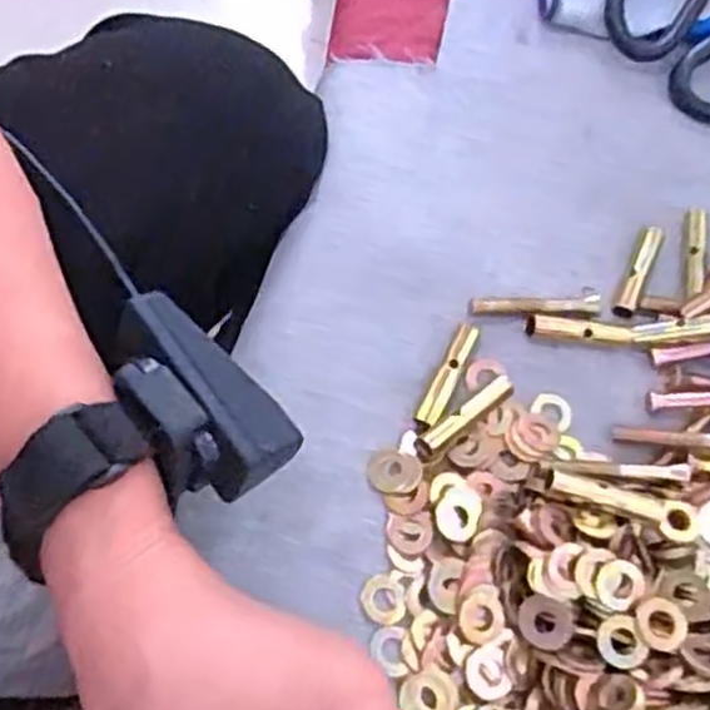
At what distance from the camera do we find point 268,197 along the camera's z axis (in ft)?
1.313

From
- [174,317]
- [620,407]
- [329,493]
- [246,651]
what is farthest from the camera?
[620,407]

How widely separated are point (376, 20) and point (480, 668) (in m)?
0.290

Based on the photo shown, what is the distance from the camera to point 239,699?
0.244 meters

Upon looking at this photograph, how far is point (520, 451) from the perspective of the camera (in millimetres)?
360

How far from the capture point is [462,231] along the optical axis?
1.253 feet

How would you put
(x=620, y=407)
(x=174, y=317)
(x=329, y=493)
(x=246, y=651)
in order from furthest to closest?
(x=620, y=407), (x=329, y=493), (x=174, y=317), (x=246, y=651)

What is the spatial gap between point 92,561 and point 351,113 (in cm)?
23.7

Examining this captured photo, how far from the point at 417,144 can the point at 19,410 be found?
21.0 cm

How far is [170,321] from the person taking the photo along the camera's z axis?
30.3 centimetres

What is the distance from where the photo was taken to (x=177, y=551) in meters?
0.270

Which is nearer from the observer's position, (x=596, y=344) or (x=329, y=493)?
(x=329, y=493)

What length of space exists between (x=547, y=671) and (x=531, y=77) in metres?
0.259

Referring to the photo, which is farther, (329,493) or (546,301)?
(546,301)

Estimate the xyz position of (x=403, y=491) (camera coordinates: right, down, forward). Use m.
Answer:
(0.018, 0.050, 0.348)

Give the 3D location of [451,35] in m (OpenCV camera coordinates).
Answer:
(0.045, -0.152, 0.435)

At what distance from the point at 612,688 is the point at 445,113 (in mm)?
242

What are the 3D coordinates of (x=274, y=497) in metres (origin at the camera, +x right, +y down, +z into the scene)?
(-0.029, 0.051, 0.337)

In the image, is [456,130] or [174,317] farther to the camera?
[456,130]

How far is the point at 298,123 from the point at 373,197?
4.6cm

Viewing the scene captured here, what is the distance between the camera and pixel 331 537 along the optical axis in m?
0.336

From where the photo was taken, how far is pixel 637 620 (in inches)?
12.69

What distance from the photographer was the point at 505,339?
1.217 feet
